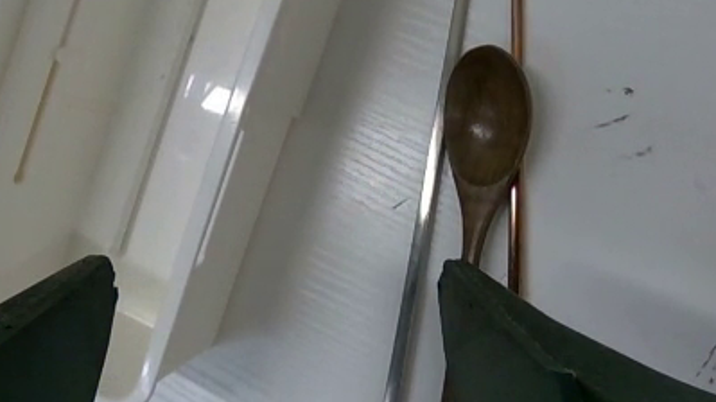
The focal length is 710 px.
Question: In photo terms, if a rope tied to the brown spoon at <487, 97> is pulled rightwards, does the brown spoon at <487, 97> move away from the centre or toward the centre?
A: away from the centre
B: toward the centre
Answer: A

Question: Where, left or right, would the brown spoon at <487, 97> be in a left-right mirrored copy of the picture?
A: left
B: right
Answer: A

